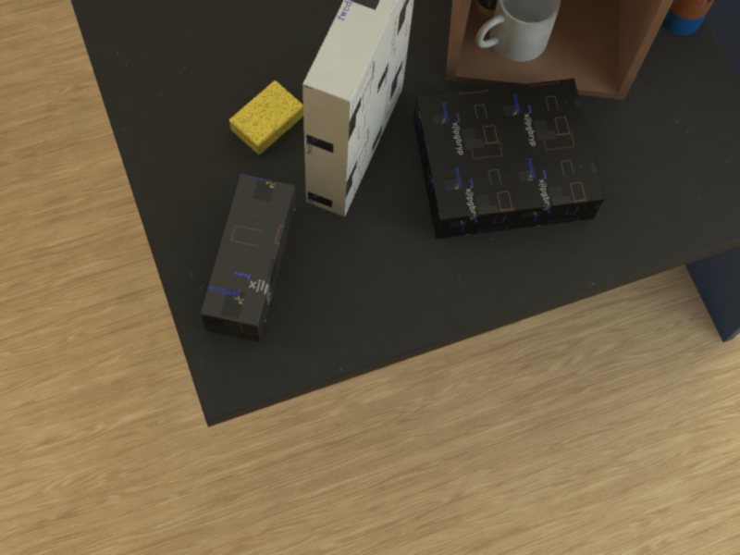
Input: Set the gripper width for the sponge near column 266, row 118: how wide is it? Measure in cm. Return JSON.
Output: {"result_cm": 6}
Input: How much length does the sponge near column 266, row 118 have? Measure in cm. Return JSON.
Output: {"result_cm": 9}
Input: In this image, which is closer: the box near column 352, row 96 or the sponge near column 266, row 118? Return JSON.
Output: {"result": "box"}
